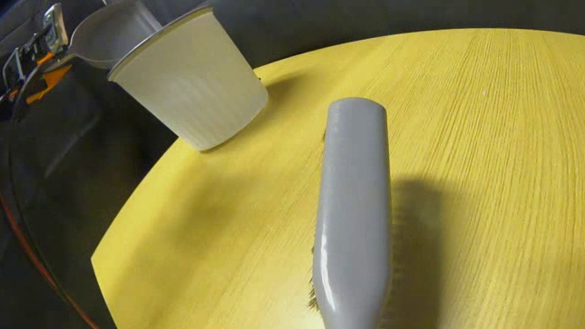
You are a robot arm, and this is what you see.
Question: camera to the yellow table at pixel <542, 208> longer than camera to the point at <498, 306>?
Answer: Yes

